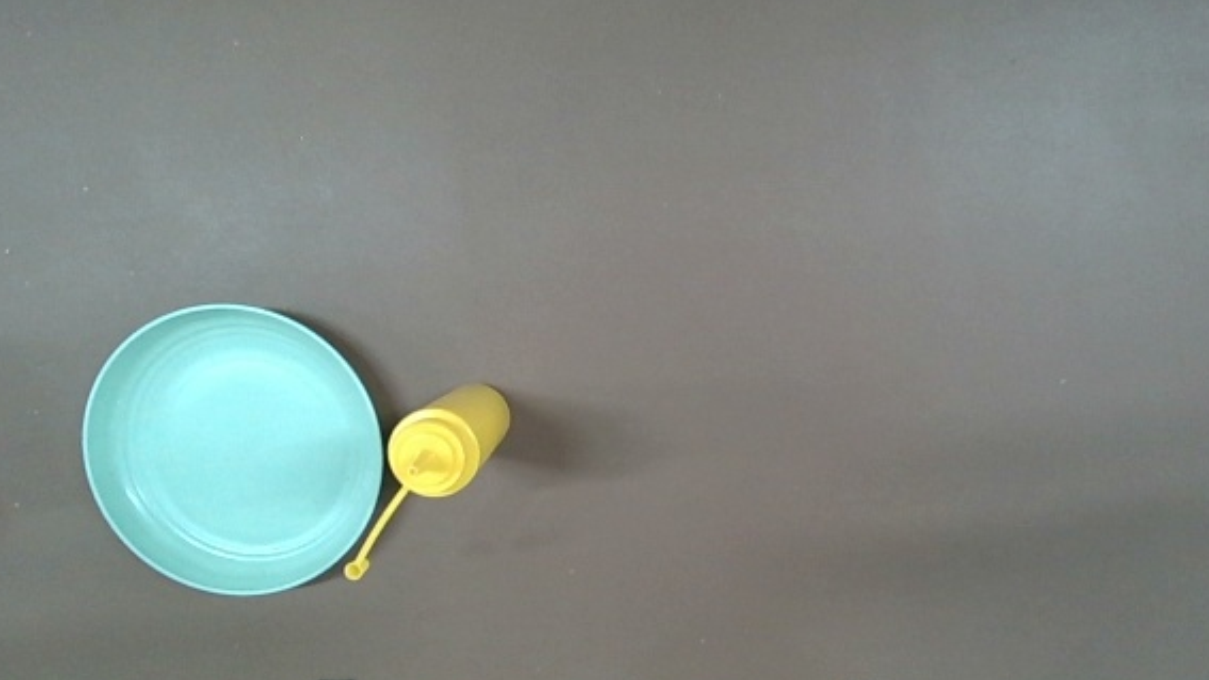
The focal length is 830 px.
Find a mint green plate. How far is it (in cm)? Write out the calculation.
Position in the image: (233, 438)
Edges: (233, 305), (233, 593)
Span in pixels = 593 - 305 = 288 px
Actual span: about 19.6 cm
Distance from the camera = focal length * actual span / span in pixels = 830 * 19.6 / 288 = 56.5 cm
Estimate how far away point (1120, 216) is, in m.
0.558
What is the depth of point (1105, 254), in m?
0.562
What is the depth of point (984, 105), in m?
0.546
